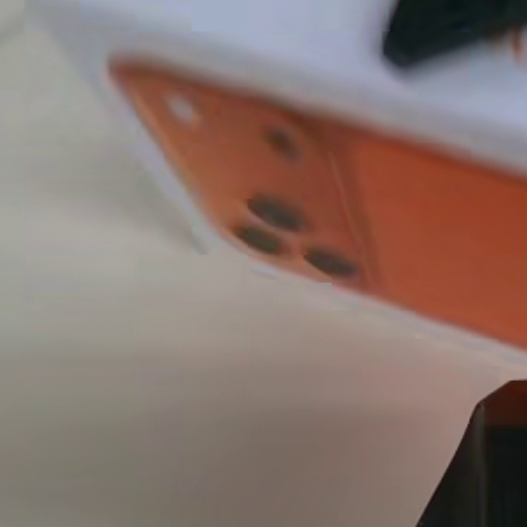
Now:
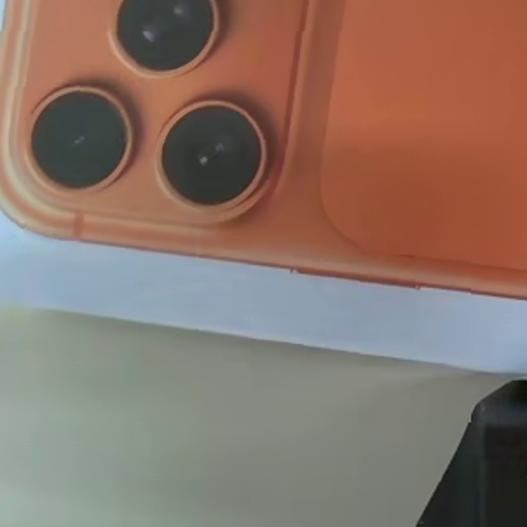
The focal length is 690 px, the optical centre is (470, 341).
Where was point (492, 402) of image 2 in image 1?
on the gripper
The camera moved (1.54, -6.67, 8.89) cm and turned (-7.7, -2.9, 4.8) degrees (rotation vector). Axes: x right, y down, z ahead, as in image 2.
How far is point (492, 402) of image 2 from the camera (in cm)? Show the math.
Match in image 1: it moves with the camera, so can't triangulate
Depth by eye ≈ 8.0 cm
